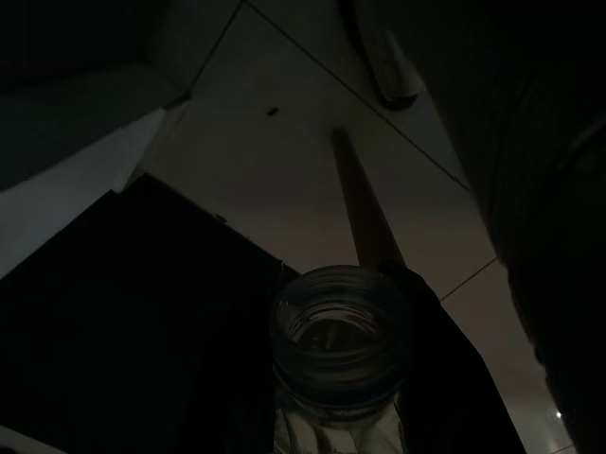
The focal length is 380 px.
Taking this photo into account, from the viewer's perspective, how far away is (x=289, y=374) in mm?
75

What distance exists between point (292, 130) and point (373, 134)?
123 millimetres

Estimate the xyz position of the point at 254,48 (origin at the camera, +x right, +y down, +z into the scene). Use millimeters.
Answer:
(-71, -243, 540)

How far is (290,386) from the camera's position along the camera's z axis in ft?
0.25

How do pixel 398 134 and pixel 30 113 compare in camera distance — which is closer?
pixel 30 113

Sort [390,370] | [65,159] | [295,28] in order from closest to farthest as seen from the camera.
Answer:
[390,370] < [65,159] < [295,28]

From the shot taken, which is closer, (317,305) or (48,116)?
(317,305)

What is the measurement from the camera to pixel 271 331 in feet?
0.26

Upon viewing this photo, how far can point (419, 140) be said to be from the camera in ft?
1.88

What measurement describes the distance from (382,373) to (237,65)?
55.3cm

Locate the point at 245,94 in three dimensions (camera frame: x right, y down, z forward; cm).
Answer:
(-8.7, -18.9, 57.0)

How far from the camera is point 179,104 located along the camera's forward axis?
546mm

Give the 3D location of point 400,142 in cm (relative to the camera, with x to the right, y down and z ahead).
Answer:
(14.3, -12.0, 58.0)

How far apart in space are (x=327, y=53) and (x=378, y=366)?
20.96 inches

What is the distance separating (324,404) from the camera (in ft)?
0.25

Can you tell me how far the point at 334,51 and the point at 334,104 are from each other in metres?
0.07

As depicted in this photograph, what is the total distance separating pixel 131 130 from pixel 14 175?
182 millimetres

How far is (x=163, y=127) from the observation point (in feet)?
1.79

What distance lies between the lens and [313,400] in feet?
0.25

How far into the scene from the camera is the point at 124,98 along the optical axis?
43.3 centimetres

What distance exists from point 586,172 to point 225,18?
52.2 cm

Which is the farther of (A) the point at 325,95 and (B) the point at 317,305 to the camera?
(A) the point at 325,95

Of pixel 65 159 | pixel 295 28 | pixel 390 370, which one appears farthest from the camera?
pixel 295 28
